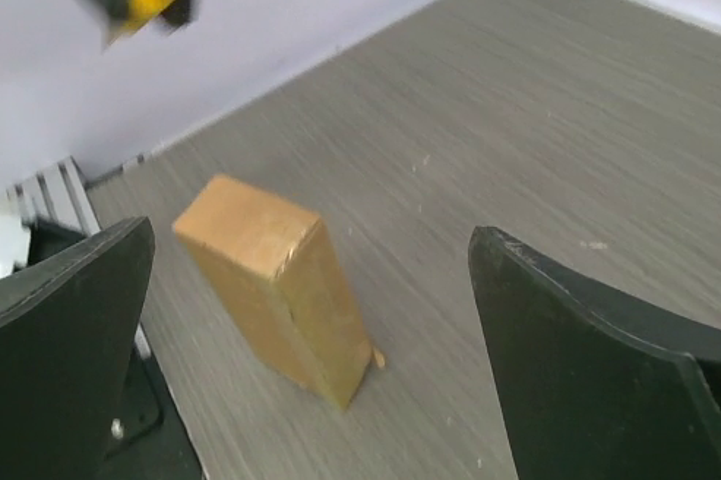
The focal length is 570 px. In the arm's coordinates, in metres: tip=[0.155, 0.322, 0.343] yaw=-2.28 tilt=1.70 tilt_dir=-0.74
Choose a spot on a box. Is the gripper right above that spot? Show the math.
Box: at (262, 249)
Spot straight below the gripper: below the image
Gap right in the image ≈ -0.063 m
Gap up in the image ≈ 0.119 m
Image right, in the arm's axes = (cos(yaw), sin(yaw)) = (cos(-2.28), sin(-2.28)) = (-0.651, -0.759)
Image up, in the arm's axes = (-sin(yaw), cos(yaw)) = (0.759, -0.651)
Move = gap right * image right + gap up * image up = -0.063 * (-0.651, -0.759) + 0.119 * (0.759, -0.651) = (0.131, -0.030) m
Goal = tip + move = (0.155, 0.322) + (0.131, -0.030) = (0.286, 0.292) m
Distance to move = sqrt(0.131^2 + (-0.030)^2) = 0.134 m
Lined up (within 0.02 m)? 0.134 >= 0.02, so no
